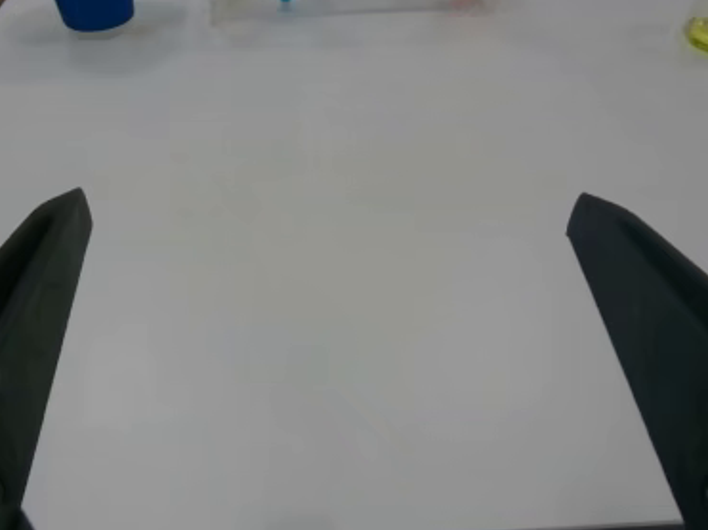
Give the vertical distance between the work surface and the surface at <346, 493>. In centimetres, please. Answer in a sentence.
Relative to the work surface, the height of the surface at <346, 493> is 0.0 centimeters.
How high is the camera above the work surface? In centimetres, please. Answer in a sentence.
The lens's height over the work surface is 22.5 centimeters.
